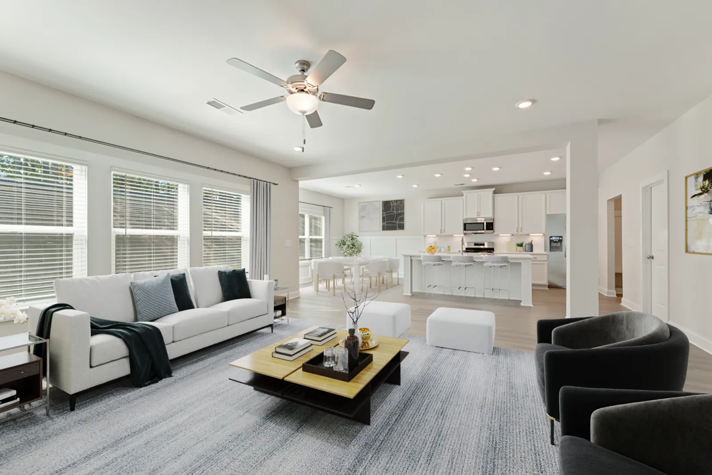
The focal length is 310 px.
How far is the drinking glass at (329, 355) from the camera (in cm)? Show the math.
Endpoints: (329, 346), (328, 367)
Physical size: about 14.9 cm
Apparent size = sqrt((329 - 328)^2 + (367 - 346)^2) = 21 px
Distance = focal length * physical size / apparent size = 310 * 14.9 / 21 = 220.0 cm
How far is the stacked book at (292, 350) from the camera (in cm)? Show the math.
Endpoints: (273, 357), (309, 340)
Physical size: about 31.4 cm
Apparent size = sqrt((309 - 273)^2 + (357 - 340)^2) = 40 px
Distance = focal length * physical size / apparent size = 310 * 31.4 / 40 = 243.3 cm
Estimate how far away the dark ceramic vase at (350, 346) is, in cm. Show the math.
Endpoints: (351, 328), (351, 369)
Physical size: about 29.4 cm
Apparent size = 369 - 328 = 41 px
Distance = focal length * physical size / apparent size = 310 * 29.4 / 41 = 222.3 cm
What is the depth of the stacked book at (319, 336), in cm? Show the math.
Endpoints: (308, 340), (335, 329)
Physical size: about 25.5 cm
Apparent size = sqrt((335 - 308)^2 + (340 - 329)^2) = 29 px
Distance = focal length * physical size / apparent size = 310 * 25.5 / 29 = 272.6 cm
